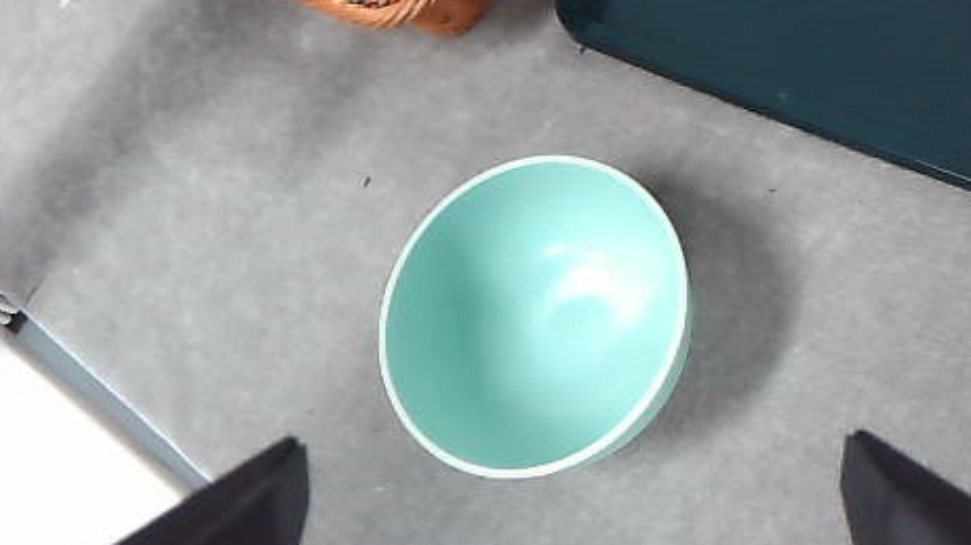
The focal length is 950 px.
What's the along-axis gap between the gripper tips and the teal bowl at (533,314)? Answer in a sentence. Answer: Moving straight along its axis, the tool tip reaches the level of the teal bowl at (533,314) after 252 millimetres.
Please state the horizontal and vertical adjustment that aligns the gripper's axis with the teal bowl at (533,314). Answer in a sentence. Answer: The gripper should go 18 millimetres to the left and 101 millimetres down.
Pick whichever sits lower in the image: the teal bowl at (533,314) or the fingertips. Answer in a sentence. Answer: In the image, the fingertips appear lower than the teal bowl at (533,314).
